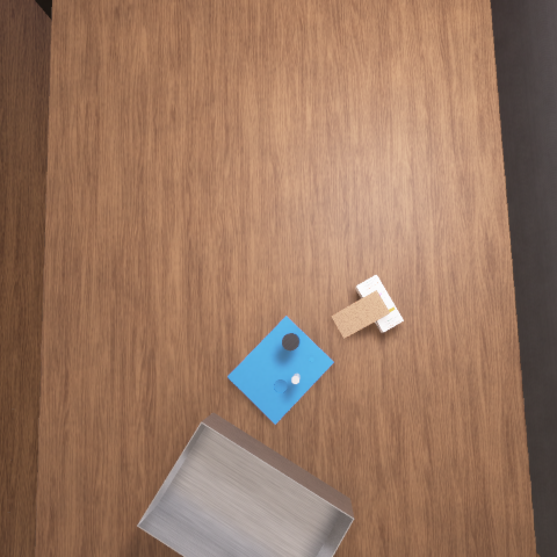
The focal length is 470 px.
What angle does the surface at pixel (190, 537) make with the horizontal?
90 degrees
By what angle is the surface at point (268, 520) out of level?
0 degrees
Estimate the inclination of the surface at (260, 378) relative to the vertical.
90 degrees
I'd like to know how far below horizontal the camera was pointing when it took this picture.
82 degrees
